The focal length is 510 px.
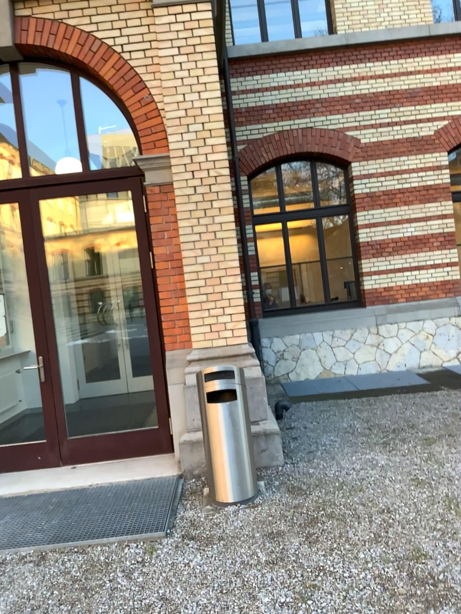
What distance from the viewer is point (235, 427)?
3.90 m

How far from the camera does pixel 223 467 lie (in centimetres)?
380

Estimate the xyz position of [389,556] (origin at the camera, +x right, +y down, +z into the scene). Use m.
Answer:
(0.90, 1.44, 2.88)

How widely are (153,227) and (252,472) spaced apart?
238 cm

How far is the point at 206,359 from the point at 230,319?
427 mm

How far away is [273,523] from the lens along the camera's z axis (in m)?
3.42

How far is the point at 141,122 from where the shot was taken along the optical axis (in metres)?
4.78

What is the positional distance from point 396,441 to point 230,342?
175cm

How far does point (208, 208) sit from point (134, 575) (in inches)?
116

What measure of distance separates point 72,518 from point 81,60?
392cm

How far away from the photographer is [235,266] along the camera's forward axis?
185 inches

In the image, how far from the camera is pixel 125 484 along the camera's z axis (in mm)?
4305

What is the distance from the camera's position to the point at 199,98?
15.1 ft

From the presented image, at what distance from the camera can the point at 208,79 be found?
459cm

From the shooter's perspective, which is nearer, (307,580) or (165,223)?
(307,580)

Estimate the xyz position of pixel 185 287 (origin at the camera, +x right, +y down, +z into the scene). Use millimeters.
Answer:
(-409, -115, 4711)

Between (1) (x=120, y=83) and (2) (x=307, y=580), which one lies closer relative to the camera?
(2) (x=307, y=580)

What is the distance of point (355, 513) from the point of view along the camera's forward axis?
342 centimetres

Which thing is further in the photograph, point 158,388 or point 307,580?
point 158,388

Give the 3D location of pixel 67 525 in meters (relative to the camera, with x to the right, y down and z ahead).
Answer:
(-1.15, 1.60, 3.65)

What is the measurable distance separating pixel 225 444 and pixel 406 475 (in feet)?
4.63
